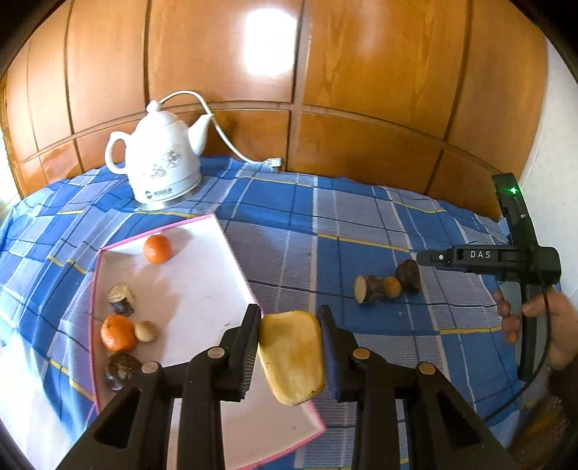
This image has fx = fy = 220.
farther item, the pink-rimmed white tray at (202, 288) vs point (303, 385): The pink-rimmed white tray at (202, 288)
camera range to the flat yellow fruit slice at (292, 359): 4 inches
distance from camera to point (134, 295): 9 inches
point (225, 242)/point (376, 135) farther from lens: Point (376, 135)
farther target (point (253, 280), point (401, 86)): Point (401, 86)
